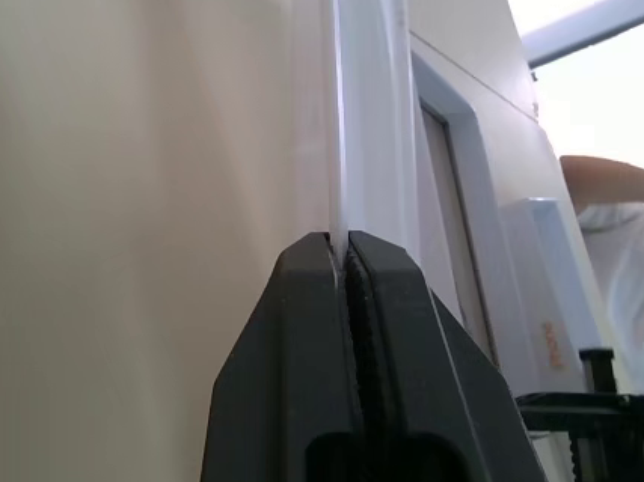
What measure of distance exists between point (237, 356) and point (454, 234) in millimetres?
282

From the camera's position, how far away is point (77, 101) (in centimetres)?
12.7

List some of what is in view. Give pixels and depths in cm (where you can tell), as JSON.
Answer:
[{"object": "white box", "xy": [463, 198], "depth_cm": 36.3}, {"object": "insert", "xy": [368, 94]}]

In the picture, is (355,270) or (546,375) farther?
(546,375)

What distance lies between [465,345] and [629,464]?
233 millimetres

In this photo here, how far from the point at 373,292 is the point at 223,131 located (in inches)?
4.26

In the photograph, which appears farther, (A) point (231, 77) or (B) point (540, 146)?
(B) point (540, 146)

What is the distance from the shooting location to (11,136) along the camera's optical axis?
111mm

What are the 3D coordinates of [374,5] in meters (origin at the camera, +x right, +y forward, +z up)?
(0.015, 0.170, 0.069)

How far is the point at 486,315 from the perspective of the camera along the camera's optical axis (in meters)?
0.339

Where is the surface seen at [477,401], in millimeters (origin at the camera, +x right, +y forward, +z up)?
(16, 65, -17)

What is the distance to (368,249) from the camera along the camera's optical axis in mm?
85

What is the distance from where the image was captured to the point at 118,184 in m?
0.131

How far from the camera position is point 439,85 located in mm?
348

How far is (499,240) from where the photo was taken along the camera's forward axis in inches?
14.27

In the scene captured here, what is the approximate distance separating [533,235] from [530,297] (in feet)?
0.125

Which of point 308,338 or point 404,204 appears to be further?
point 404,204

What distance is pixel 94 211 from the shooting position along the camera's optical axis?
124 millimetres
